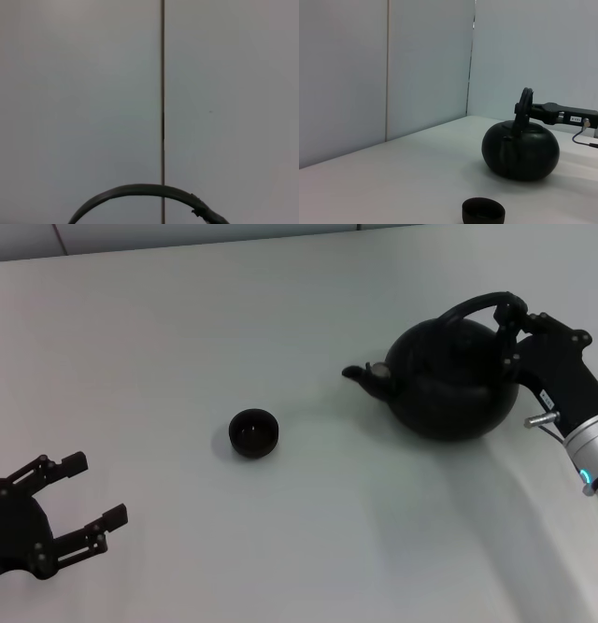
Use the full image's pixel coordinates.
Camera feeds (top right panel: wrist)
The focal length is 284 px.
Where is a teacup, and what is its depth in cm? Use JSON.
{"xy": [483, 211], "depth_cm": 36.2}
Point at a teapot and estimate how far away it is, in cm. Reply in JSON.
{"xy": [521, 151], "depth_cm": 44.2}
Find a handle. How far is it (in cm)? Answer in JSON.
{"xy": [526, 100], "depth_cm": 45.4}
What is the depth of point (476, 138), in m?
0.73
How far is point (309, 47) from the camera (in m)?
0.47
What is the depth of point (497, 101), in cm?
93.7
